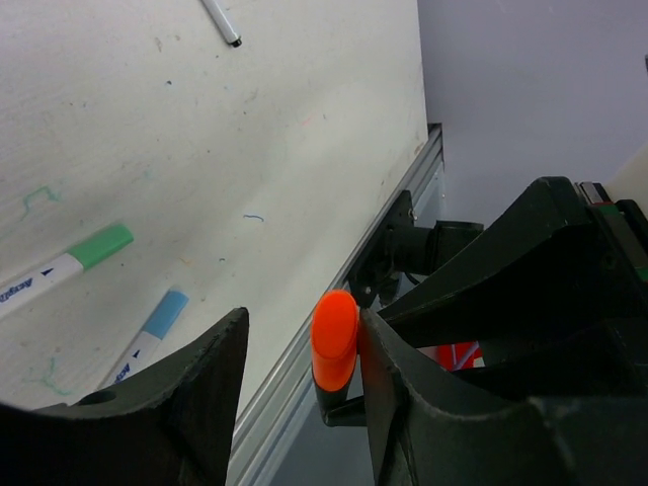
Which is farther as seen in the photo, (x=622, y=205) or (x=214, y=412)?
(x=622, y=205)

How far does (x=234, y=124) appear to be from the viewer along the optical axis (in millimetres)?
282

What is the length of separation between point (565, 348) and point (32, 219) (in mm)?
220

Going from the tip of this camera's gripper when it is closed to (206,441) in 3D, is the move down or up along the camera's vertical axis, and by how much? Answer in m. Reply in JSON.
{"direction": "down", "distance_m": 0.021}

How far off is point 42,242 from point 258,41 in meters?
0.203

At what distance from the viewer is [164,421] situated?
68 mm

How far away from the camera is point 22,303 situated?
0.558ft

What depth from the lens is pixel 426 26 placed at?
0.613 meters

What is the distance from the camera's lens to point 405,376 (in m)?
0.085

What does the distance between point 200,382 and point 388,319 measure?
0.094 meters

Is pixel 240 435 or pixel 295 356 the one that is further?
pixel 295 356

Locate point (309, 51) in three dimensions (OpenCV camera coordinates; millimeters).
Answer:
(-19, -174, 350)

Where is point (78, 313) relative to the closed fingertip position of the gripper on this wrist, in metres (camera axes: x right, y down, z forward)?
(-0.122, 0.010, 0.054)

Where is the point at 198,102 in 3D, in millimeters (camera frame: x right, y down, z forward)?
(-85, -92, 252)

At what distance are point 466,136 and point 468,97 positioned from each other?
6.8 cm

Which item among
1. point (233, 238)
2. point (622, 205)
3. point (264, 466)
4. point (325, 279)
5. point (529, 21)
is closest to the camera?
point (622, 205)

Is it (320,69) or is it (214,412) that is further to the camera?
(320,69)

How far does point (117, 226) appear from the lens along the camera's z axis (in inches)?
8.29

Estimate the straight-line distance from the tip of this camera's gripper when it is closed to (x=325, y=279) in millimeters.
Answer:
278

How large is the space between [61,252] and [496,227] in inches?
7.84

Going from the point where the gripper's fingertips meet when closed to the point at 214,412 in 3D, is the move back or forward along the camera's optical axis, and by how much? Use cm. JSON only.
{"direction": "back", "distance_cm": 4.9}

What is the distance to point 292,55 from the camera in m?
0.328

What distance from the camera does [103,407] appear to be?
0.066 meters

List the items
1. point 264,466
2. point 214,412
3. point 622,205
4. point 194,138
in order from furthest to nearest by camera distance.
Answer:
point 264,466, point 194,138, point 622,205, point 214,412

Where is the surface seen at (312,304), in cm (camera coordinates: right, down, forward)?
(-1.9, 6.0, 40.8)

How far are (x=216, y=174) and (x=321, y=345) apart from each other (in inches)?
7.17

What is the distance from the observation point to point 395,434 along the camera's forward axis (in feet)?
0.261
